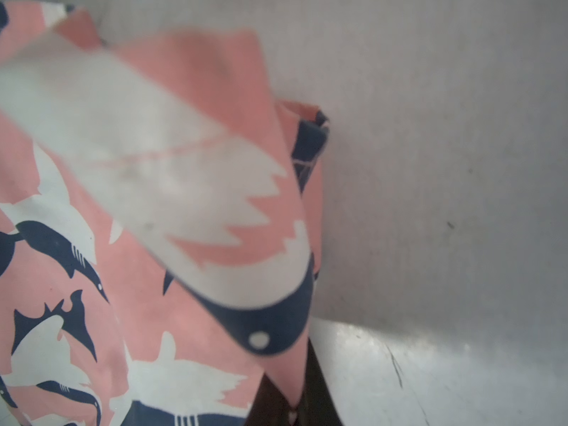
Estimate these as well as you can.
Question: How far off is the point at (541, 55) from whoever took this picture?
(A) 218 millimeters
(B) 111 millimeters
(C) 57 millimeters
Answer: (C)

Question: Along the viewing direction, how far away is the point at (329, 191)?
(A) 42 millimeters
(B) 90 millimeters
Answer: (B)

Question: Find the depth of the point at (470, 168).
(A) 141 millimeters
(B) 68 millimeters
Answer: (B)

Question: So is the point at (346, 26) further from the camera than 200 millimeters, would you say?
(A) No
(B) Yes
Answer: (A)

